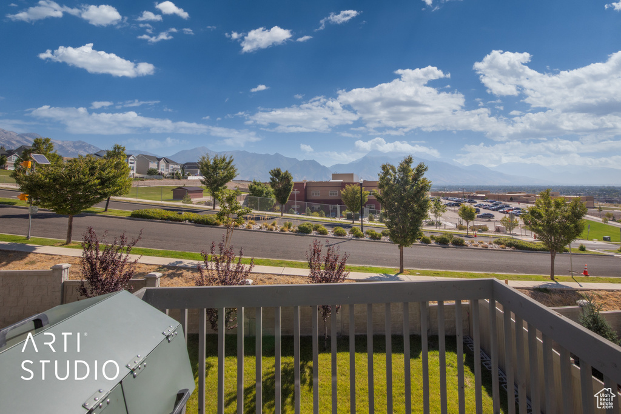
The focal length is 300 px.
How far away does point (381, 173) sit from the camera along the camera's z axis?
16266 mm

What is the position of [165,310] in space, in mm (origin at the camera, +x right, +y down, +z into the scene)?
(-1185, 841, 2447)

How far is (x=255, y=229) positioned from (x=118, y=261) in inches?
615

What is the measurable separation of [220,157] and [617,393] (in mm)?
32837

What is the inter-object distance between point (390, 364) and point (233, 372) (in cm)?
480

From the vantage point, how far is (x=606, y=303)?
12766mm

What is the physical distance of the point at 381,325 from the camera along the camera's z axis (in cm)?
890

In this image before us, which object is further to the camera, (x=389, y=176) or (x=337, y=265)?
(x=389, y=176)

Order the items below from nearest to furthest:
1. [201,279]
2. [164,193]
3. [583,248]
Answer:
[201,279]
[583,248]
[164,193]

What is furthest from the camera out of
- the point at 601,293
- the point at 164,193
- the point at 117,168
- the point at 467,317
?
the point at 164,193

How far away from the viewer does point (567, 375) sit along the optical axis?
205cm

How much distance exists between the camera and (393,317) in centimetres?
920

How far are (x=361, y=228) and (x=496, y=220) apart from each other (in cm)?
5551

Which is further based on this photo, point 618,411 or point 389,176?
point 389,176

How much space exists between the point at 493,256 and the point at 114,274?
2275cm

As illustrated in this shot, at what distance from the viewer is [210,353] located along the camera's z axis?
24.4 ft

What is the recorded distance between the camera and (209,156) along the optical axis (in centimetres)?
3120

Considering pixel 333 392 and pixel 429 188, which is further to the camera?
pixel 429 188

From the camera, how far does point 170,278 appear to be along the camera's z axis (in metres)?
10.3

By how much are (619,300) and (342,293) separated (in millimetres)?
17328

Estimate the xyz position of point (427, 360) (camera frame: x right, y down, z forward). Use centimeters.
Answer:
(101, 133, 261)

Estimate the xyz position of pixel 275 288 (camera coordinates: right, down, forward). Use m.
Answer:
(-0.29, 0.67, 2.47)

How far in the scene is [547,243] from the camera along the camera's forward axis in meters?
16.6
